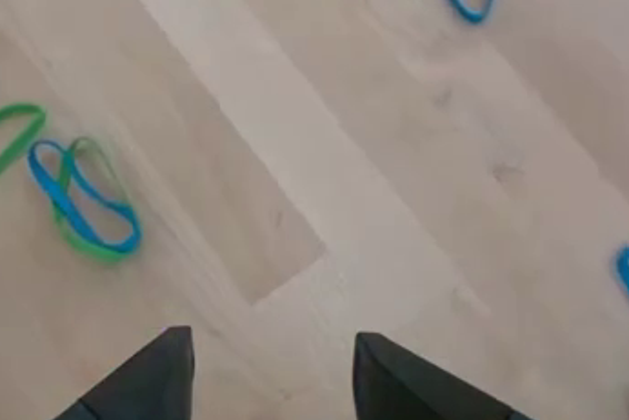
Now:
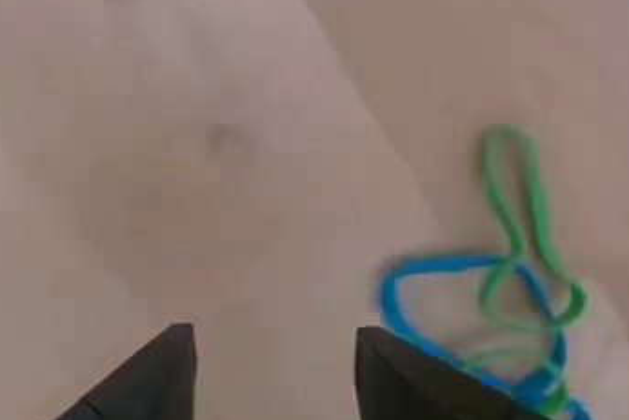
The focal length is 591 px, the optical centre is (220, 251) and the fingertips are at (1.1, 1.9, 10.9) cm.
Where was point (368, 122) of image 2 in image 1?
[590, 163]
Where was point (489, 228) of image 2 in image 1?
out of view
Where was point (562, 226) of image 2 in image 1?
out of view
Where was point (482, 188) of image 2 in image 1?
out of view
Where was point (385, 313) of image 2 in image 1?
[625, 282]
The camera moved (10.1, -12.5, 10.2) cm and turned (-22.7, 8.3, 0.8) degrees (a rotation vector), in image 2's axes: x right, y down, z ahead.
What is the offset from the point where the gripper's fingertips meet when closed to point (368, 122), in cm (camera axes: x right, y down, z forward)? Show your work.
Same point in image 1: (590, 163)
Lens distortion: small
Corrected for the turn = (590, 163) rotated by (22.7, -8.3, -0.8) degrees = (520, -93)
Disparity in y = -93 − 122 = -215 px
Pixels from centre = -93 − 251 = -344 px
Depth = (focal length × move down − pixels from centre × move ahead) ÷ disparity = (591 × (-12.5) − (-344) × 10.2) ÷ (-215) = (-7387.5 − (-3508.8)) ÷ (-215) = -3878.7 ÷ (-215) = 18.0 cm
Right of the camera = (x − centre x) × depth ÷ focal length = (368 − 220) × 18.0 ÷ 591 = 4.5 cm
Down from the camera = (y − centre y) × depth ÷ focal length = (122 − 251) × 18.0 ÷ 591 = -3.9 cm
Offset = (right, down, depth) − fingertips = (4.5, -3.9, 18.0) − (1.1, 1.9, 10.9) = (3.4, -5.8, 7.1) cm
Between the fingers? no
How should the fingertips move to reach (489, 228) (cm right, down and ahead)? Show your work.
Same point in image 1: out of view, so can't triangulate
Estimated depth ≈ 19.1 cm
Right of the camera = (x − centre x) × depth ÷ focal length = (489 − 220) × 19.1 ÷ 591 = 8.7 cm
Down from the camera = (y − centre y) × depth ÷ focal length = (228 − 251) × 19.1 ÷ 591 = -0.7 cm
Offset = (right, down, depth) − fingertips = (8.7, -0.7, 19.1) − (1.1, 1.9, 10.9) = (7.6, -2.6, 8.2) cm
Between the fingers? no
